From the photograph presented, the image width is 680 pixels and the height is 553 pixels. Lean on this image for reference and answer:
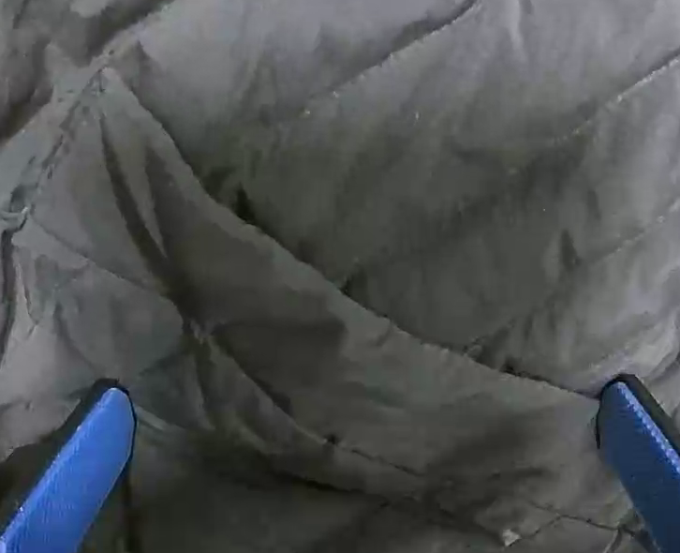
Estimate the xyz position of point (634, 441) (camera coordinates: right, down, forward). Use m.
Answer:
(0.054, 0.032, 0.094)

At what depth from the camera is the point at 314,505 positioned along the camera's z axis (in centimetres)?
11.2

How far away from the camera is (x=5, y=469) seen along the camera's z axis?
7.8 cm

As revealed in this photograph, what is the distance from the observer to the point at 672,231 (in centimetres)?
9.8

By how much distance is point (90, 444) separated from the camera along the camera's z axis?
91 mm

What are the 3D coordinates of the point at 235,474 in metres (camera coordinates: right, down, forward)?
(-0.021, 0.040, 0.111)

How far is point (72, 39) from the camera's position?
8.2cm

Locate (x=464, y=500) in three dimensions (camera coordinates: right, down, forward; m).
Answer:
(0.026, 0.048, 0.114)

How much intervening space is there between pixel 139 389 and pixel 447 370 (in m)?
0.06

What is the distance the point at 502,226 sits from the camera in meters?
0.10

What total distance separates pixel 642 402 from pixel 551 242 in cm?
3.6

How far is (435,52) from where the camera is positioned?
3.38 inches

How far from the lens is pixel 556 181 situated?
3.73 inches

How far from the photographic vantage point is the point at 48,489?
77 mm
